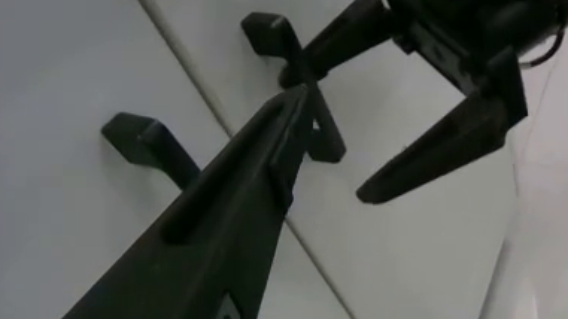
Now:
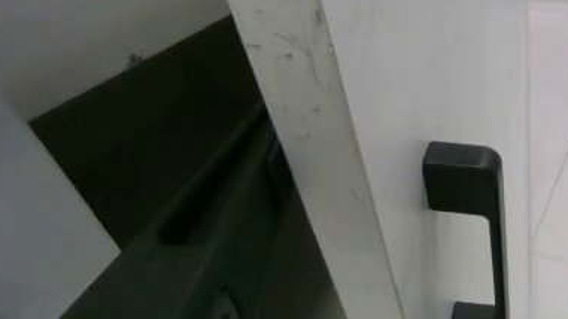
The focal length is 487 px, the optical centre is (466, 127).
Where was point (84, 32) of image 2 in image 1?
out of view
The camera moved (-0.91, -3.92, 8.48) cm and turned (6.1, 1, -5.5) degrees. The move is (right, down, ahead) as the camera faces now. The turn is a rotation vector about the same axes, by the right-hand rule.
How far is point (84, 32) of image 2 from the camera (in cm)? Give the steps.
Same point in image 1: out of view, so can't triangulate
Estimated depth ~ 16.3 cm
